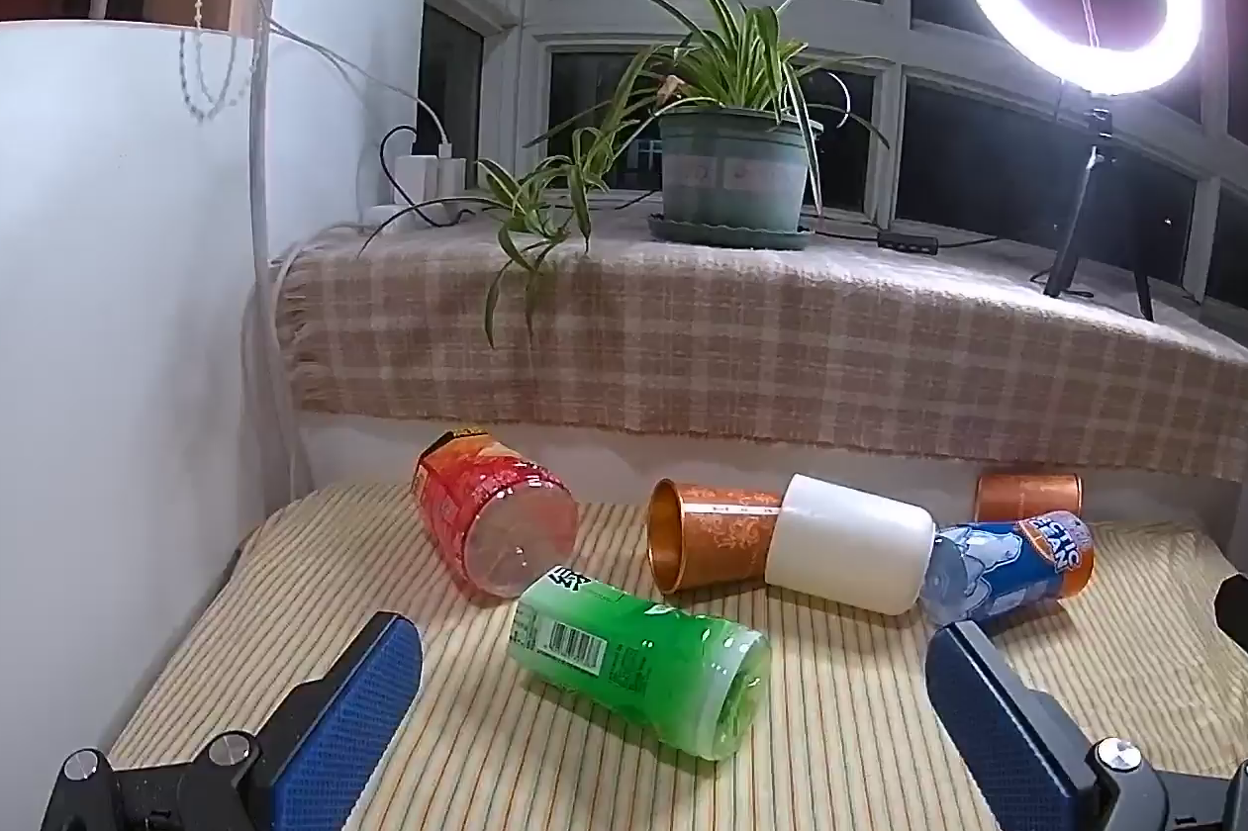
**camera to the tripod distance pls
A rough figure will do.**
It's 40cm away.

**Check whether the width of the copper cup at (707, 535) is under 3cm. Write 1 for yes and 0 for no.**
0

